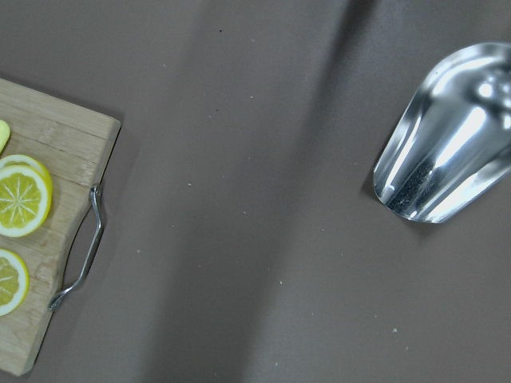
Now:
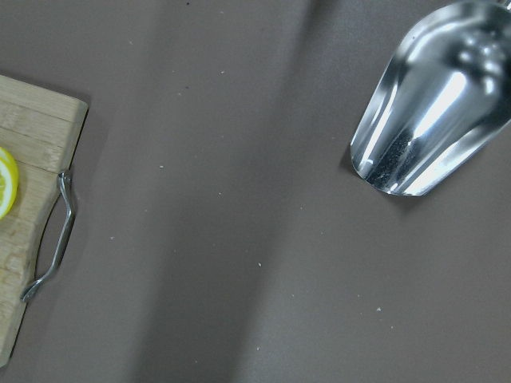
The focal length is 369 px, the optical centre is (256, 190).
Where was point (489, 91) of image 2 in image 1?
[507, 126]
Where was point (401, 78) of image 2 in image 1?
[424, 110]
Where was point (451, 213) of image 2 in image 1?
[467, 240]
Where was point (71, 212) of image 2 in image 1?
[100, 225]
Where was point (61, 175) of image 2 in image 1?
[93, 190]
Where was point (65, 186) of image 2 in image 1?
[96, 200]
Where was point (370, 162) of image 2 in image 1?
[392, 188]
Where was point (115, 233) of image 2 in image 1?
[142, 247]
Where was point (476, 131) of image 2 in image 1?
[494, 163]
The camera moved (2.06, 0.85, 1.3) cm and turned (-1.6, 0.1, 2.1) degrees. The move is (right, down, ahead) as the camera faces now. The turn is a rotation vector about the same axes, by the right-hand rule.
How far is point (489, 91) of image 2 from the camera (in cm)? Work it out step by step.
Match in image 1: (507, 126)
Lens distortion: small
Without the rotation = (507, 126) rotated by (1.6, -0.1, -2.1) degrees = (505, 106)
Disparity in x = 505 − 489 = 16 px
Pixels from centre = 505 − 256 = 249 px
Depth = (focal length × move right − pixels from centre × move ahead) / disparity = (369 × 2.06 − 249 × 1.3) / 16 = (760.14 − 323.7) / 16 = 436.44 / 16 = 27.3 cm
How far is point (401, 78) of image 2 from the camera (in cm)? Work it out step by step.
Match in image 1: (424, 110)
Lens distortion: small
Without the rotation = (424, 110) rotated by (1.6, -0.1, -2.1) degrees = (421, 93)
Disparity in x = 421 − 401 = 20 px
Pixels from centre = 421 − 256 = 165 px
Depth = (focal length × move right − pixels from centre × move ahead) / disparity = (369 × 2.06 − 165 × 1.3) / 20 = (760.14 − 214.5) / 20 = 545.64 / 20 = 27.3 cm
